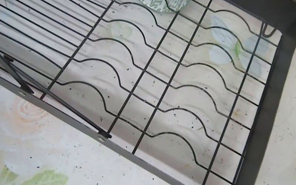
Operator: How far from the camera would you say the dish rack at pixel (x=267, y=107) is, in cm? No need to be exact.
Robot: 26
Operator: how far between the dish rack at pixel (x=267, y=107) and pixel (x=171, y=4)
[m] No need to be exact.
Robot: 0.20
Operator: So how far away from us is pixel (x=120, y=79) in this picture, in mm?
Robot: 296
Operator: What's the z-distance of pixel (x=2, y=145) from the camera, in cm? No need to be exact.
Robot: 28
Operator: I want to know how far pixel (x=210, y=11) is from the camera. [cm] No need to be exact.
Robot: 35
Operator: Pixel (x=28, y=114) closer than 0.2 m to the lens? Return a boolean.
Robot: False
